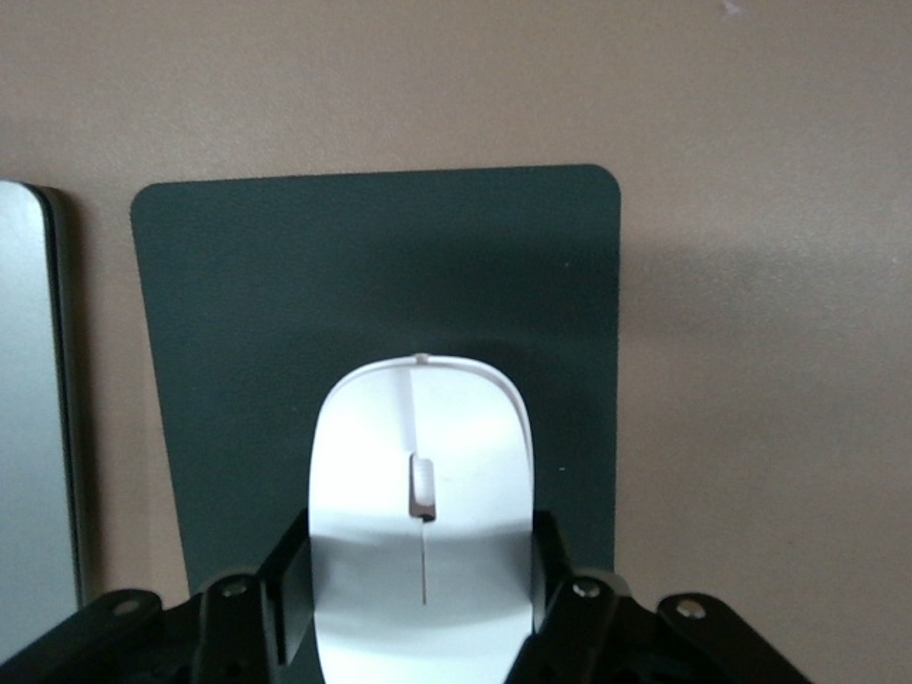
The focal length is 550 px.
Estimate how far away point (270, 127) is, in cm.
17.9
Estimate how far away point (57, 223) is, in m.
0.177
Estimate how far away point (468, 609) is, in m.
0.143
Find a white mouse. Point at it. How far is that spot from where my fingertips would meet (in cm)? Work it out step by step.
Where the fingertips would meet: at (425, 556), depth ~ 16.4 cm
White mouse: at (419, 505), depth ~ 13.6 cm
Forward = object depth - fingertip depth = 13.6 - 16.4 = -2.8 cm
Right of the fingertips ~ 0.0 cm
Down from the fingertips ~ -2.4 cm
Total distance = sqrt(forward**2 + right**2 + down**2) = sqrt((-2.8)**2 + 0.0**2 + (-2.4)**2) = 3.7 cm
